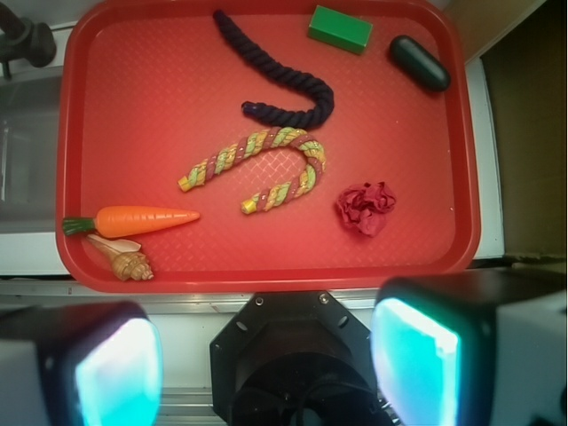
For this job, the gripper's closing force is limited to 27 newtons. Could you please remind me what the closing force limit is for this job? The closing force limit is 27 newtons.
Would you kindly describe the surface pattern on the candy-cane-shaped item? Twisted, multicoloured diagonal stripes
Depth to the spot at pixel <385, 272>, please. roughly 0.292 meters
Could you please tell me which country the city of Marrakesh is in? Marrakesh is in Morocco.
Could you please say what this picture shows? It shows a tray seen from above, holding a carrot, a shell, a green block, a dark capsule-shaped object, crumpled paper and two twisted hook-shaped items, with gripper parts at the bottom edge.
depth from camera for the red tray located at <75, 133> roughly 0.299 meters
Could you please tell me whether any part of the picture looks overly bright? Yes, the glowing cyan-white areas near the bottom left and bottom right look very bright.
how far is the red tray located at <75, 133> from the red paper located at <365, 209> in real life roughly 0.314 meters
